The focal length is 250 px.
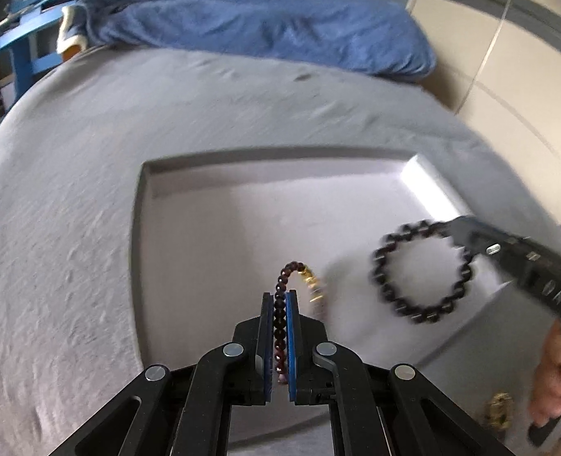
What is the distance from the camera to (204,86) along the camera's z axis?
14.68 inches

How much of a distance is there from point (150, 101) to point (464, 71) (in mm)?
1652

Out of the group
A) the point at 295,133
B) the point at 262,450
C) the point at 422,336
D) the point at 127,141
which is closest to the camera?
the point at 262,450

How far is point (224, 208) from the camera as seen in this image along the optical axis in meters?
0.198

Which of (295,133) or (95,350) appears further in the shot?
(295,133)

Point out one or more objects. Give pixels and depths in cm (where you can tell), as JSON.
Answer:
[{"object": "wardrobe wall", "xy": [506, 58]}, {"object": "thin dark red bead bracelet", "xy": [287, 273]}, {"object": "white tray", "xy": [183, 213], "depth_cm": 18.6}, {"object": "blue duvet", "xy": [264, 21], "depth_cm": 61.7}]

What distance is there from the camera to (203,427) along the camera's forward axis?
0.044 m

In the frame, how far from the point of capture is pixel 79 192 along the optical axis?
180mm

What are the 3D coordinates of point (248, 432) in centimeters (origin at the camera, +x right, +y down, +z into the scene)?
(-1.7, 10.8, 10.1)

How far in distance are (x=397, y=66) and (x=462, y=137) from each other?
385 mm

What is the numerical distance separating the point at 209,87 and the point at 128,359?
41.2 centimetres

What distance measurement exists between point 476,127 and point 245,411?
5.330 ft

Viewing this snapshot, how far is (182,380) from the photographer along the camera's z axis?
0.222ft

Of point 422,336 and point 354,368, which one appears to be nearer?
point 354,368

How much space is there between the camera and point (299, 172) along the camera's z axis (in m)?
0.230

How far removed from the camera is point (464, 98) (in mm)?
1061

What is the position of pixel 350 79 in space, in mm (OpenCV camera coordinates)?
(199, -428, 616)

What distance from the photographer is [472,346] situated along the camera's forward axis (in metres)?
0.154
